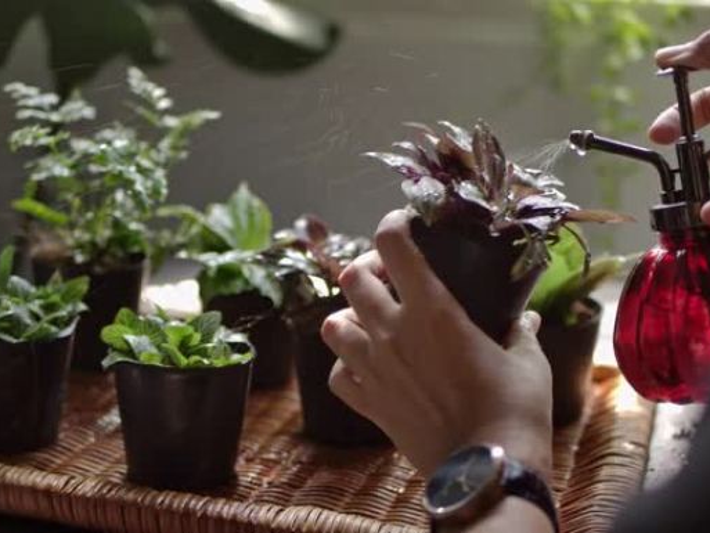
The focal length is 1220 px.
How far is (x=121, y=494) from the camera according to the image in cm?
80

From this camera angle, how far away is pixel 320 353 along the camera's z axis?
92 cm

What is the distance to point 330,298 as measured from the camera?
0.91 m

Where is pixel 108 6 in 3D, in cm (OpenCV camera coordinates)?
(-22, -24, 111)

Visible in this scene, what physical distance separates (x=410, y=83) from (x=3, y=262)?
1.12 ft

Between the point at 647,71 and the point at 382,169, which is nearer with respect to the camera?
the point at 382,169

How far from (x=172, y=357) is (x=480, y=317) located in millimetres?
245

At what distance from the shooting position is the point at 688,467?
540mm

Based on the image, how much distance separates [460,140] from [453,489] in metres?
0.23

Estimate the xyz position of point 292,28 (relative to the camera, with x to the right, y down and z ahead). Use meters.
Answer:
(-0.06, -0.22, 1.15)

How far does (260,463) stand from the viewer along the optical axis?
2.88 ft

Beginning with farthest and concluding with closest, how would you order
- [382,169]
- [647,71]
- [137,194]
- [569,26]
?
[569,26] > [647,71] > [137,194] > [382,169]

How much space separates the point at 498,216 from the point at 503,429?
14cm

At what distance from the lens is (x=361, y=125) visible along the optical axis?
789 millimetres

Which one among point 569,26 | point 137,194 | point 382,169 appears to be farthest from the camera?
point 569,26

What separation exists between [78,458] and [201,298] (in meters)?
0.19

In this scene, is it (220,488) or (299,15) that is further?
(299,15)

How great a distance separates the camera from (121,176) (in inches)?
37.0

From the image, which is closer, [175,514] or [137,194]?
[175,514]

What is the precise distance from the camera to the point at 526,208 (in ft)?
2.28

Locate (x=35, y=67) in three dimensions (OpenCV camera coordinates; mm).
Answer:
(-269, -168, 1035)

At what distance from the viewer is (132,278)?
1036 millimetres

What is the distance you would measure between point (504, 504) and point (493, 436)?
3 centimetres
